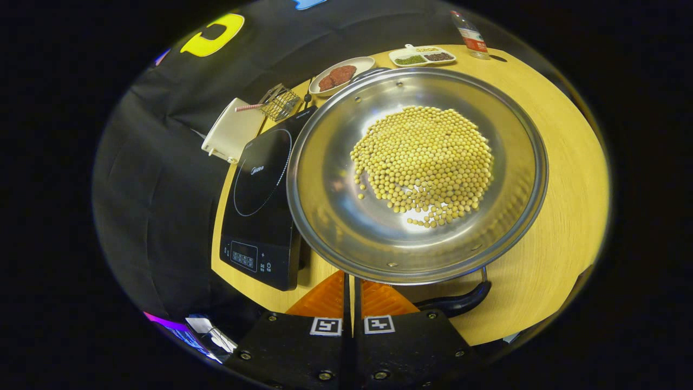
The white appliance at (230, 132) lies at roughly 39 cm from the camera.
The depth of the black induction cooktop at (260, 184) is 30 cm.
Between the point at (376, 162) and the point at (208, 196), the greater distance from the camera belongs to the point at (208, 196).
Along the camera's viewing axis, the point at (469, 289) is 13 cm out.
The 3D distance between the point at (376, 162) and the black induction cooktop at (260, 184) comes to 22 cm.
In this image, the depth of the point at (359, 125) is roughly 23 cm.
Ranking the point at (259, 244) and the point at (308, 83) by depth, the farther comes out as the point at (308, 83).
